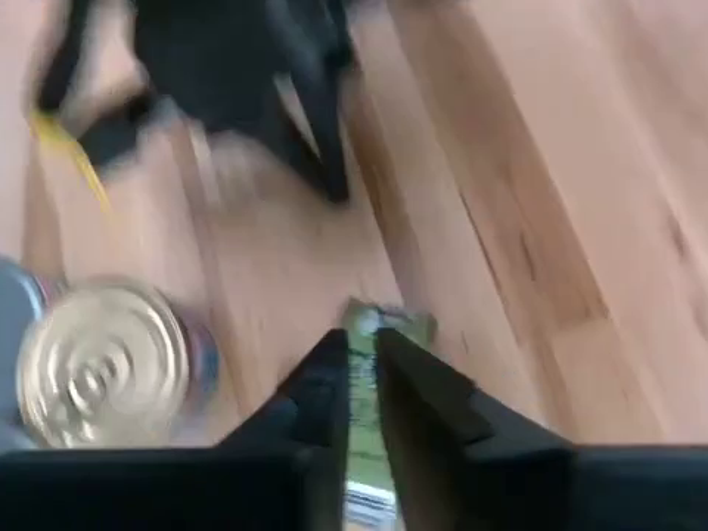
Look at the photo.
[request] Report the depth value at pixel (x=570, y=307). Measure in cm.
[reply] about 22.6 centimetres
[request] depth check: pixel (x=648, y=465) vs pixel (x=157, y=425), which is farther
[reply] pixel (x=157, y=425)
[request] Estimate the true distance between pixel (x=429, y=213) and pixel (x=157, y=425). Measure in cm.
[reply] about 16.2 centimetres
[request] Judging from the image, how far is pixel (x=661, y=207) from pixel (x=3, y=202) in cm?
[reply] about 36.8 centimetres
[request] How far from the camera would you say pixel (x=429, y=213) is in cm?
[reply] about 24.5 centimetres
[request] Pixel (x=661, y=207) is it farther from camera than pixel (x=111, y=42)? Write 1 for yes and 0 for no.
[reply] 0
